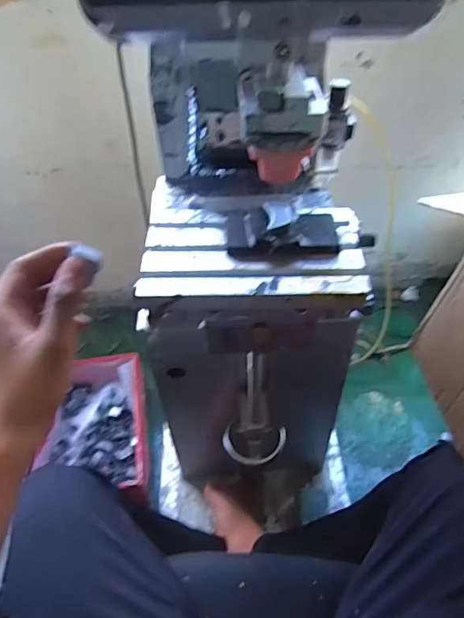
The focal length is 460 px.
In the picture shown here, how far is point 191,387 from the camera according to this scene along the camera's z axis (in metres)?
0.99

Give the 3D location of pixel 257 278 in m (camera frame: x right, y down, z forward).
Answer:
(0.022, -0.026, 0.405)

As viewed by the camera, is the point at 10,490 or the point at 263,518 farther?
the point at 263,518

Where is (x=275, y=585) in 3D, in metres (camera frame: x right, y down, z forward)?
(0.053, 0.339, 0.554)

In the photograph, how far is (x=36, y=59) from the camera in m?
1.11

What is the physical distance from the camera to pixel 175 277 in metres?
0.41

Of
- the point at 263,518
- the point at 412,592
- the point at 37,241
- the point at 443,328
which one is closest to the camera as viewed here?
the point at 412,592

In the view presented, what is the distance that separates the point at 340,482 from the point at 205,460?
0.33 metres

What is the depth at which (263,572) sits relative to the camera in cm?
56.8

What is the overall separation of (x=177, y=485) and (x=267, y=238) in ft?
2.69

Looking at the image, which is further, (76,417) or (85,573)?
(76,417)

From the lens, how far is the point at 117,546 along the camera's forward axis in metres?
0.52

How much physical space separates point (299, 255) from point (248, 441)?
399 millimetres

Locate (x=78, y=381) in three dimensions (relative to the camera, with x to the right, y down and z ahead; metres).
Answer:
(-0.410, 0.196, 1.271)

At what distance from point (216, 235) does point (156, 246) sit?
2.25 inches

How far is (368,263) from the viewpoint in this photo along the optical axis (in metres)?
1.44

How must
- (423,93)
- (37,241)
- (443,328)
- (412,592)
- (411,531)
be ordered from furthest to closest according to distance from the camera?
(37,241)
(423,93)
(443,328)
(411,531)
(412,592)

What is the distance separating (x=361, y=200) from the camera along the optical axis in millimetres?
1341

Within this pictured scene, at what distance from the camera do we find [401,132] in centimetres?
124.9

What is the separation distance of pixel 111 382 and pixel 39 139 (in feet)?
2.13

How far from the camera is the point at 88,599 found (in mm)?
464

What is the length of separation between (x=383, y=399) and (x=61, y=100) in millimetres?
1147

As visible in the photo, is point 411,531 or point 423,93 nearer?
point 411,531
